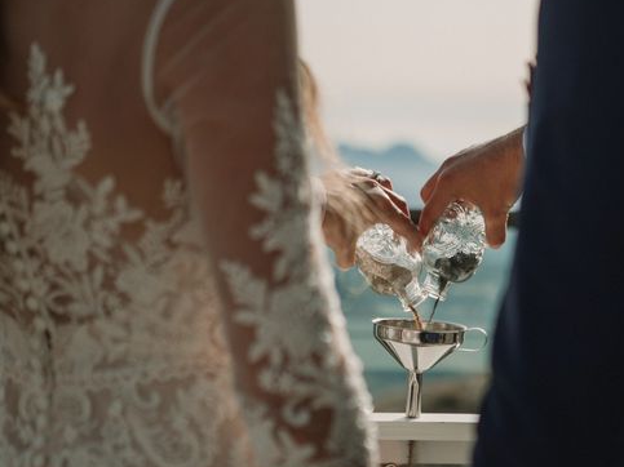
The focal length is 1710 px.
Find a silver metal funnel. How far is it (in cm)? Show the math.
Position in the image: (420, 350)
Endpoints: (403, 368), (446, 321)
Apparent span = √((446 - 403)² + (368 - 321)²) = 64 px
True span ≈ 5.8 cm
Depth = focal length × true span / apparent span = 1710 × 5.8 / 64 = 155.0 cm
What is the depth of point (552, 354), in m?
0.882
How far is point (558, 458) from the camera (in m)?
0.884
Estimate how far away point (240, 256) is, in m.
0.927
